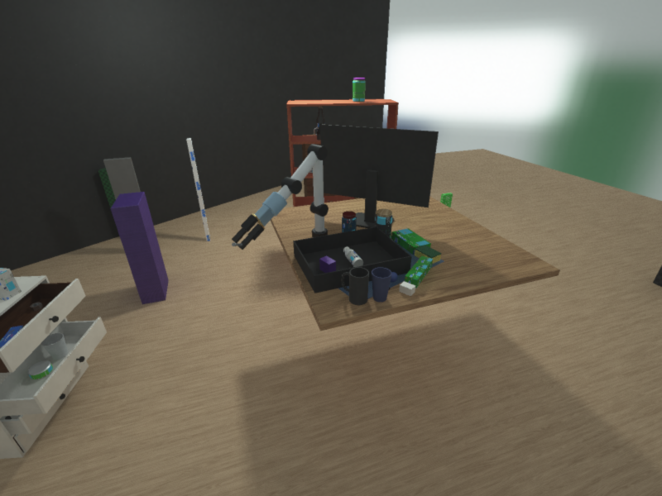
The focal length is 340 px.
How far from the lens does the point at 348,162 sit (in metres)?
1.733

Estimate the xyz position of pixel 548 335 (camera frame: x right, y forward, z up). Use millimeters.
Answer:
(1348, 2138, -542)

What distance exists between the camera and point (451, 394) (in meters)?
1.759

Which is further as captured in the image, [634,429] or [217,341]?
[217,341]

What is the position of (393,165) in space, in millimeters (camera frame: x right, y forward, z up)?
(299, 1646, 394)

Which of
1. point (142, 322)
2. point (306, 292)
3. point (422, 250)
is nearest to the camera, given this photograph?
point (306, 292)

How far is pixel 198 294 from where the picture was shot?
254.9 centimetres

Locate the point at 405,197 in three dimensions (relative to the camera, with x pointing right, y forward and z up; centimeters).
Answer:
(36.4, 169.2, 24.6)

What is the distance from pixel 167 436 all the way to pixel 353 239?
4.068 feet

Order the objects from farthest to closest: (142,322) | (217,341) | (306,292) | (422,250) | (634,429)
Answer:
1. (142,322)
2. (217,341)
3. (634,429)
4. (422,250)
5. (306,292)

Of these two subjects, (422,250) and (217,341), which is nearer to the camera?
(422,250)

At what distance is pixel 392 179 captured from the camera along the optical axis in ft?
5.506

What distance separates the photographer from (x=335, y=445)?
1.528 m

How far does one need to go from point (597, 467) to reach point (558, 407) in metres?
0.287

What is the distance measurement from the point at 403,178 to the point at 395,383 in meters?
1.065

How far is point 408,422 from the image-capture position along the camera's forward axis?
162.3 centimetres

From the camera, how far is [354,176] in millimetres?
1753

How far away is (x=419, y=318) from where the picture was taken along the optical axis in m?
2.287

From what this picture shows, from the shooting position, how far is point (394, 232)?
162.6 centimetres

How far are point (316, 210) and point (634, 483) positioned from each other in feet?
5.625

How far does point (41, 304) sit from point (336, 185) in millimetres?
1533

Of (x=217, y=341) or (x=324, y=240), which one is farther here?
(x=217, y=341)

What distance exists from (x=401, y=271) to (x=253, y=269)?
1.751m
